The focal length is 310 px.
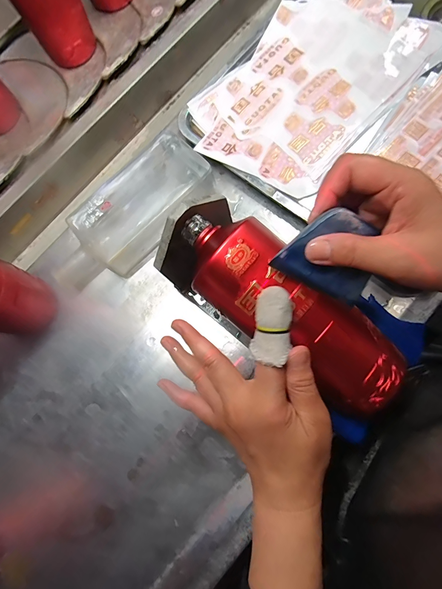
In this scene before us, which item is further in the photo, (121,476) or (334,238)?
(121,476)

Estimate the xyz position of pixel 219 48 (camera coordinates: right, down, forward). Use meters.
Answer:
(-0.002, -0.407, 0.510)

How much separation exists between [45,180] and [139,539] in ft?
1.520

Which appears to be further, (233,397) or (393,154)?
(393,154)

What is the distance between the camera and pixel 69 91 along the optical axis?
17.60 inches

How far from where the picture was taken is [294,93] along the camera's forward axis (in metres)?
0.428

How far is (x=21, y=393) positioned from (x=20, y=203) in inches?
10.06

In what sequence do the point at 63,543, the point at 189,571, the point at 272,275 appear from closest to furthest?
the point at 272,275 < the point at 189,571 < the point at 63,543

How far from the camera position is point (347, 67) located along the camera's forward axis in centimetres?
42.6

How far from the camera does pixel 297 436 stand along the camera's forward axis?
8.77 inches

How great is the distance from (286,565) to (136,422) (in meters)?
0.209

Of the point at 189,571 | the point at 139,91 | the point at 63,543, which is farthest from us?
the point at 139,91

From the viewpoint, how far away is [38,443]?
37.5 centimetres

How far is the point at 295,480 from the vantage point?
0.735 ft

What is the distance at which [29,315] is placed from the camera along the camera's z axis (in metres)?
0.376

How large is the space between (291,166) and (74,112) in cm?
31.1

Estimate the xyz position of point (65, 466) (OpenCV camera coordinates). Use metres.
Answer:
(-0.184, 0.204, 0.366)

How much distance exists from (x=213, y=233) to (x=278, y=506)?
0.224 meters

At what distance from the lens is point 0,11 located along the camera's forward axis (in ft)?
1.660

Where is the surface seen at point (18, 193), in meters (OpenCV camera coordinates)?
(-0.277, -0.138, 0.422)

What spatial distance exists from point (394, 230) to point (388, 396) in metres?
0.128

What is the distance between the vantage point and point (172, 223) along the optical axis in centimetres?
26.8
